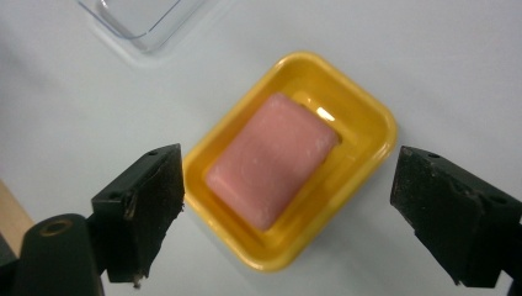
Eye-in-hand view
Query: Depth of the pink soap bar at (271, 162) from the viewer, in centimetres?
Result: 15.9 centimetres
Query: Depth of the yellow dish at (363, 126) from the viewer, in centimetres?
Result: 17.9 centimetres
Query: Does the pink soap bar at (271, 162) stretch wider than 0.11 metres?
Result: no
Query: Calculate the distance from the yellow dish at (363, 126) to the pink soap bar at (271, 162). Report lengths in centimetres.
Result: 7.0 centimetres
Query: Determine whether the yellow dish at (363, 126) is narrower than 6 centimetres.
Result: no
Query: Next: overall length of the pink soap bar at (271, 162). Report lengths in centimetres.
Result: 7.6 centimetres
